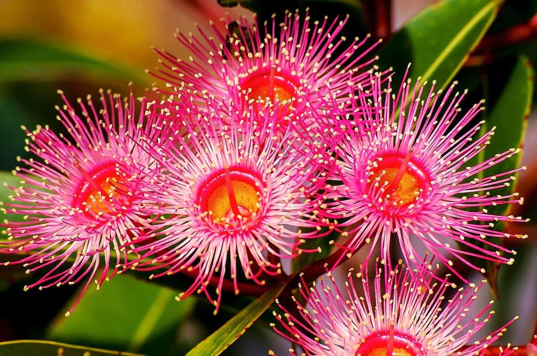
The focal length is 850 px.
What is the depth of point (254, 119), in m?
0.131
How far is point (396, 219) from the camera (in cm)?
13.0
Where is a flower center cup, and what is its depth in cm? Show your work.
Pixel: (230, 196)
Opposite edges: (199, 203), (259, 188)
Apparent size = √((259 − 199)² + (203 − 188)²) = 62 px
True size ≈ 1.0 cm
Distance from the camera = focal length × true size ÷ apparent size = 850 × 1.0 ÷ 62 = 13.7 cm
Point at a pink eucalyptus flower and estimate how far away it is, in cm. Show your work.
Pixel: (272, 62)
Opposite edges: (152, 74), (373, 61)
Apparent size = √((373 − 152)² + (74 − 61)²) = 221 px
True size ≈ 3.8 cm
Distance from the camera = focal length × true size ÷ apparent size = 850 × 3.8 ÷ 221 = 14.6 cm
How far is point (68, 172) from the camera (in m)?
0.140
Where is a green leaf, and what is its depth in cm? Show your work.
Pixel: (507, 136)
Opposite edges: (493, 294), (507, 58)
Apparent size = √((507 − 493)² + (294 − 58)²) = 236 px
True size ≈ 4.4 cm
Distance from the camera = focal length × true size ÷ apparent size = 850 × 4.4 ÷ 236 = 15.8 cm
